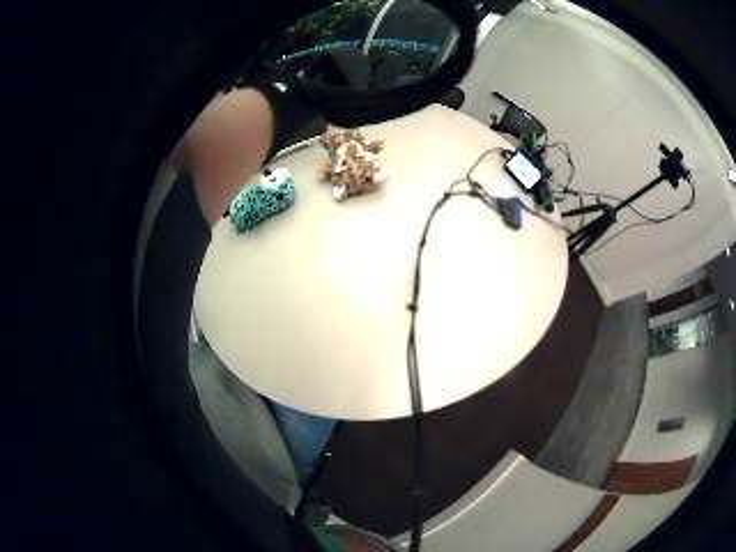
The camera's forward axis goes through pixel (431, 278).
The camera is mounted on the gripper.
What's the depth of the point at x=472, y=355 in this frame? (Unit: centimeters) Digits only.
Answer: 26.6
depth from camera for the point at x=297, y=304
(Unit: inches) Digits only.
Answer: 9.0
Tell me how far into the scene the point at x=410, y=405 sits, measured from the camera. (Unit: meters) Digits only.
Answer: 0.218
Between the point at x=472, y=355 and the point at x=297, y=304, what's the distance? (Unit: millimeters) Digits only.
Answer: 272
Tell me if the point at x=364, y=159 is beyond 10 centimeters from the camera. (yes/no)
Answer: yes
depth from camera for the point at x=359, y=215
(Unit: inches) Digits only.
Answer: 12.2
